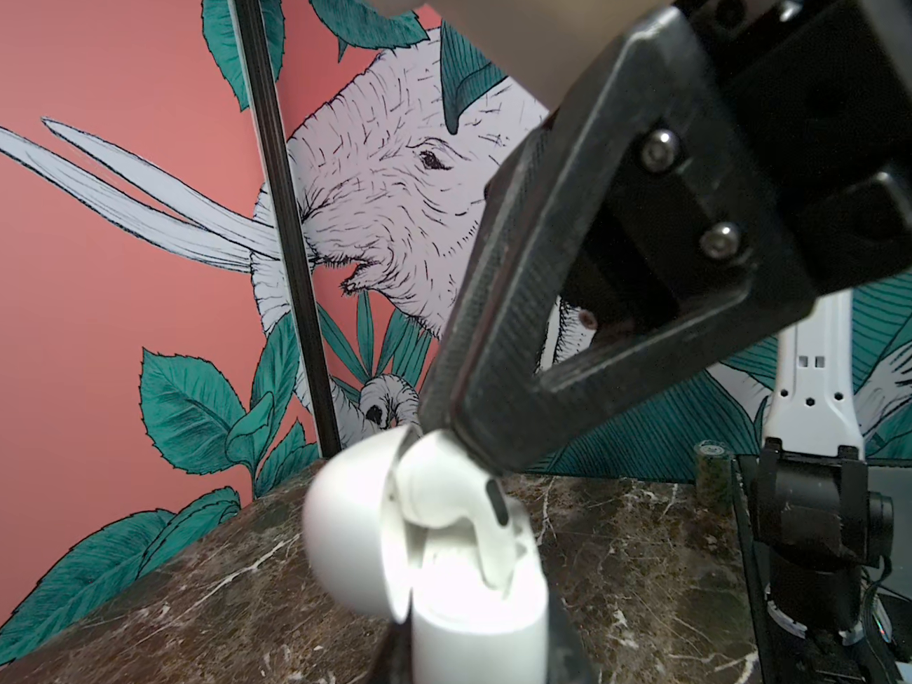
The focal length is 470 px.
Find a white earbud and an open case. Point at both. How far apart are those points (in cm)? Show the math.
White earbud: pixel (449, 502), depth ~ 7.7 cm
Open case: pixel (475, 641), depth ~ 6.2 cm
Difference in the image plane ~ 1.3 cm
Depth difference = 7.7 - 6.2 = 1.5 cm
Straight-line distance = sqrt(difference in the image plane**2 + depth difference**2) = sqrt(1.3**2 + 1.5**2) = 2.0 cm
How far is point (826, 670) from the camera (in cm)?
34.7
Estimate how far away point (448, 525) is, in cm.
8.0
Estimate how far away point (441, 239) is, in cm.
81.9
